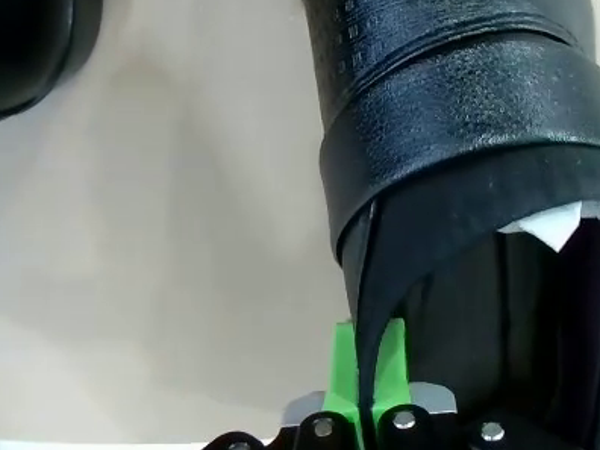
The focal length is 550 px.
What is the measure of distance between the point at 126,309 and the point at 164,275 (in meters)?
0.025

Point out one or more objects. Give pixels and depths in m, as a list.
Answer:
- held shoe (452,73): 0.097 m

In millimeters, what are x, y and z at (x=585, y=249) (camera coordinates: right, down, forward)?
(64, 6, 112)

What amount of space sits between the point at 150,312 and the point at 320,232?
77 millimetres

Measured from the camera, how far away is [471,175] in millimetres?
93

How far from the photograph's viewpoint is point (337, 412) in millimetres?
107

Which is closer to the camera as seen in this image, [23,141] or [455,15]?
[455,15]

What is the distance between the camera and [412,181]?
9.8cm

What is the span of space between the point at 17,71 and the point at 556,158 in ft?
0.419

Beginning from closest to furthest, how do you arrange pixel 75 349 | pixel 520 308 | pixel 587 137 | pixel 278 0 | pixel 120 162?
pixel 587 137, pixel 520 308, pixel 278 0, pixel 120 162, pixel 75 349

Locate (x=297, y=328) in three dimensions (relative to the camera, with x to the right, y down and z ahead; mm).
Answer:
(-1, 41, 216)

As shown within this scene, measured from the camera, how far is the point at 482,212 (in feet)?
0.300

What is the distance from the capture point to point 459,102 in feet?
0.313

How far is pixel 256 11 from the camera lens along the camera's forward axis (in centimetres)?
17.1

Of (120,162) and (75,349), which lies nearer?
(120,162)

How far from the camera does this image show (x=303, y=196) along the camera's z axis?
19.5 centimetres

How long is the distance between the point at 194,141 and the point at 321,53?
0.077m

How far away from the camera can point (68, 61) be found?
0.153m
